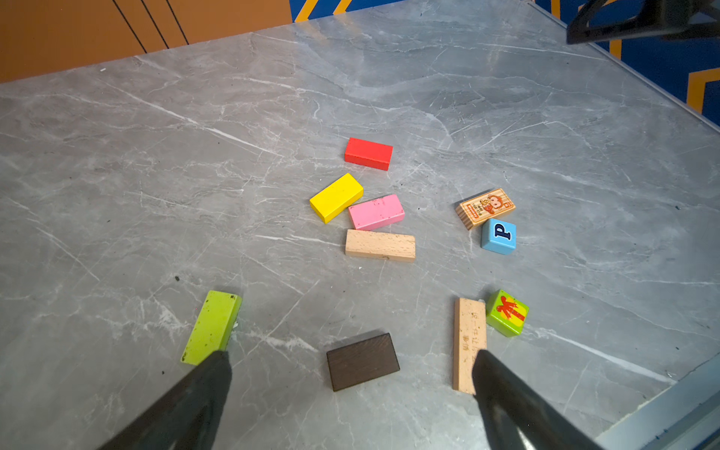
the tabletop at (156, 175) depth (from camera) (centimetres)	33.3
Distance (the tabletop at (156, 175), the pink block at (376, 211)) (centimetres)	29.2
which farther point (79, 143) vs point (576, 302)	point (79, 143)
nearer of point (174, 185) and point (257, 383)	point (257, 383)
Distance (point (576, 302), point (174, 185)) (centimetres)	47.9
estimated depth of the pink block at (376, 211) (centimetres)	29.3
